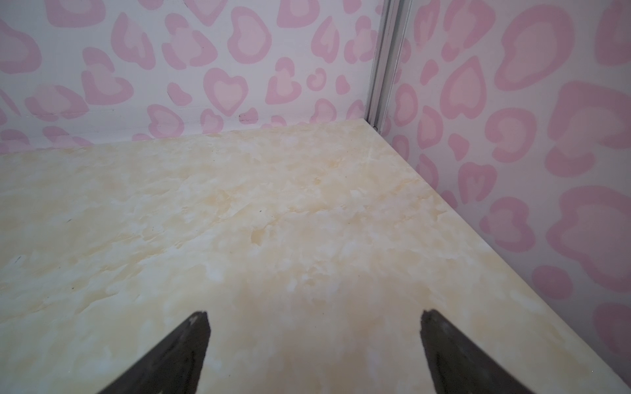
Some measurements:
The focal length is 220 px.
What depth does the camera see point (109,325) at? (Unit: centimeters) No need to be exact.
About 17 centimetres
If I drew a straight line from point (109,325) to point (180,284), how long would it be? (Unit: centimeters) No need to be exact.
About 5 centimetres
Of point (267,207) and point (423,369), which has the smaller depth?
Point (423,369)
Roughly how much farther back than point (180,284) is point (93,125)? (Unit: centimeters) No need to be exact.
About 17 centimetres
Checking: how far is point (371,211) from my camera right now? (Unit: centimeters) No need to be exact.
About 27 centimetres
